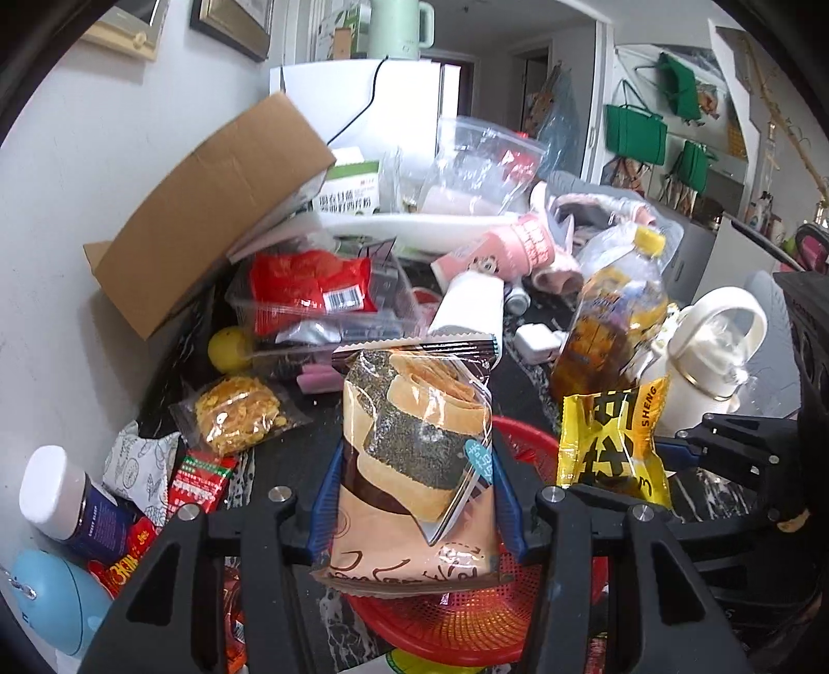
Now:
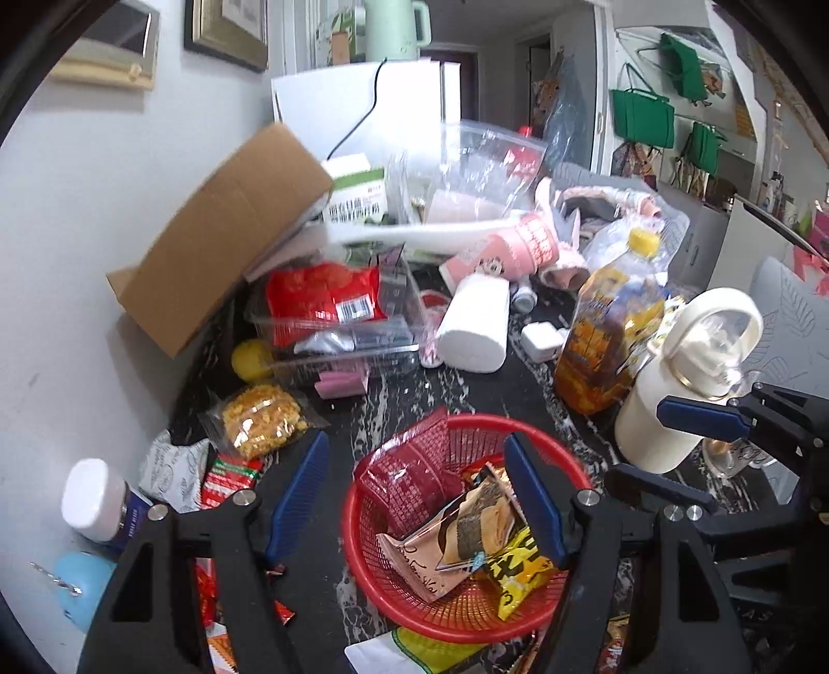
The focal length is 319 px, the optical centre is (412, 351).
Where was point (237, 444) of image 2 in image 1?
[209, 438]
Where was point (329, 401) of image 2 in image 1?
[312, 396]
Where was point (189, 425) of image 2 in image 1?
[159, 417]
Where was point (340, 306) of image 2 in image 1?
[327, 295]
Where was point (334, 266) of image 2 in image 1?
[324, 254]
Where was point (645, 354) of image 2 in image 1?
[647, 355]
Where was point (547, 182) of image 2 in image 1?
[542, 186]
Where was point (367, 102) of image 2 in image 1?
[365, 98]
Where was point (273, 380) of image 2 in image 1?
[252, 371]
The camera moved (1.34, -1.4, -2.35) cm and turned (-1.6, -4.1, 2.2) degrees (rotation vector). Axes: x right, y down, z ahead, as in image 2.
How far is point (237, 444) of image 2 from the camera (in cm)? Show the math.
In image 1: (209, 438)
Lens distortion: too large to triangulate
Estimated depth ≈ 27.5 cm
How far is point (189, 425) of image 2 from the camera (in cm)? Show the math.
In image 1: (159, 417)
Lens distortion: too large to triangulate
Estimated depth ≈ 31.2 cm
